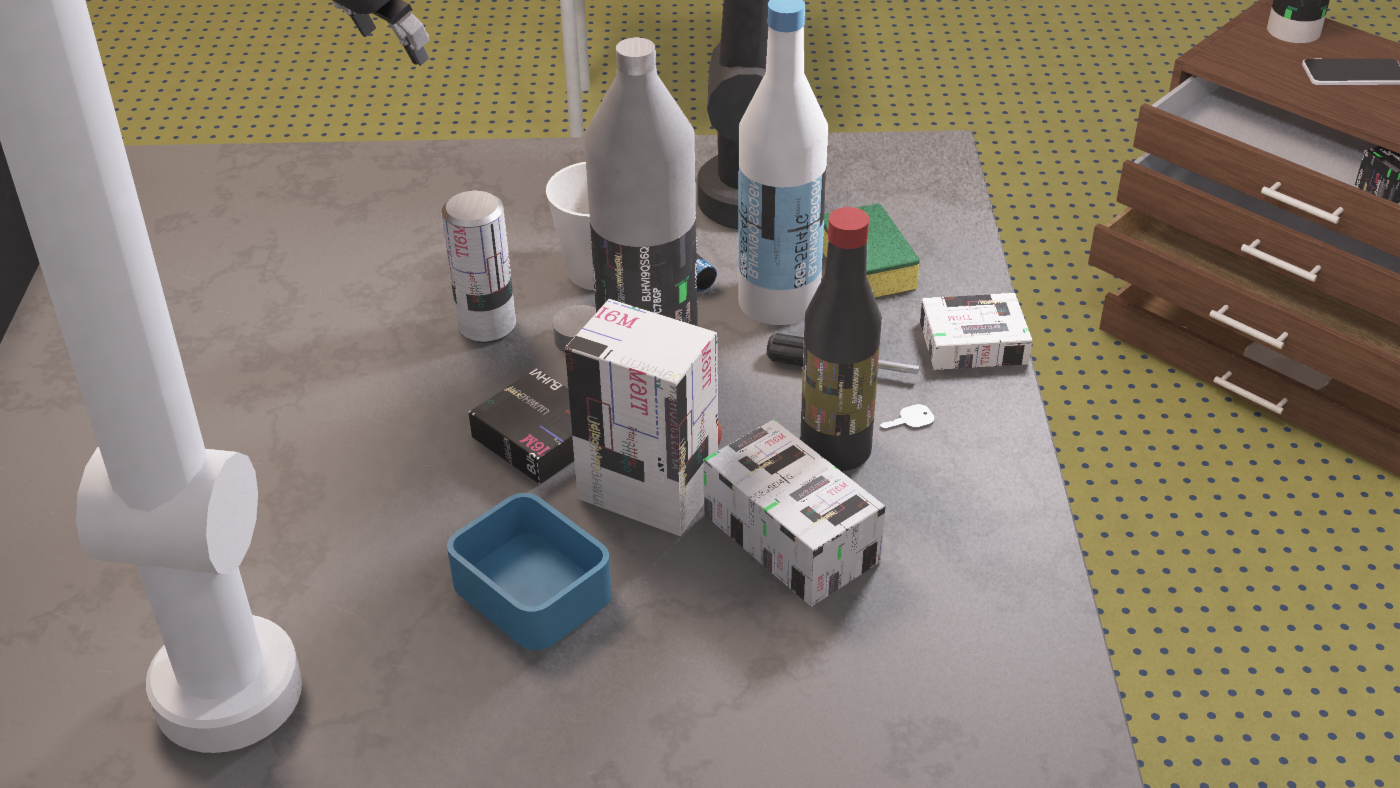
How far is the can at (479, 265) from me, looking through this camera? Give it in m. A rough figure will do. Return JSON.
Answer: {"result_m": 1.4}
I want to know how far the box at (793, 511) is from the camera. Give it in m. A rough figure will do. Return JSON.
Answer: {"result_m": 1.2}
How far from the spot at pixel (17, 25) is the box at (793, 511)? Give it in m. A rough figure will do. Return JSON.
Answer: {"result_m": 0.6}
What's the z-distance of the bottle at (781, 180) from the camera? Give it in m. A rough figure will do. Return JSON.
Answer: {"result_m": 1.4}
